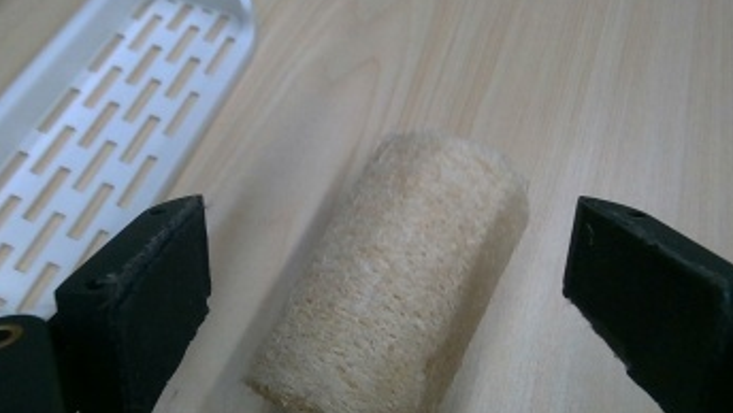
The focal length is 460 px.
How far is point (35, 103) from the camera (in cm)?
17.1
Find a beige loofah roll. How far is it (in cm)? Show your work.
Position in the image: (397, 288)
Endpoints: (313, 247), (473, 327)
Apparent span = √((473 − 313)² + (327 − 247)²) = 179 px
True span ≈ 4.5 cm
Depth = focal length × true span / apparent span = 460 × 4.5 / 179 = 11.6 cm
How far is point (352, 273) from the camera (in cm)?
10.8
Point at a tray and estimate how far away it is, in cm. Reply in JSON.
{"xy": [67, 160], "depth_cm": 16.9}
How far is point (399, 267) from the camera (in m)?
0.108
